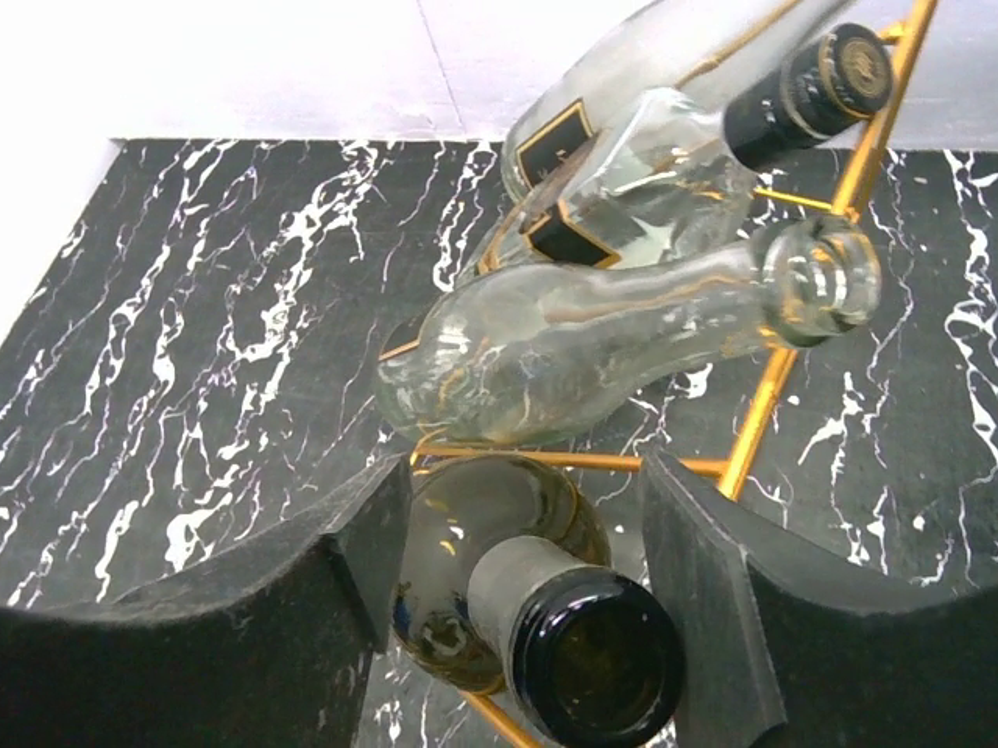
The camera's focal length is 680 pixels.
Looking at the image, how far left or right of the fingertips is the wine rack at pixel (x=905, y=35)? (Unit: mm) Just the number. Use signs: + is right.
134
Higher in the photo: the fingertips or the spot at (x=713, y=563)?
the fingertips
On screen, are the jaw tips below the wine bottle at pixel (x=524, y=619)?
no
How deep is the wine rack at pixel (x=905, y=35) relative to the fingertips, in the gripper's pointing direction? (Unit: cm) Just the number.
14.8
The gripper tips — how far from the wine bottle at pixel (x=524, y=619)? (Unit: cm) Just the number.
4.4
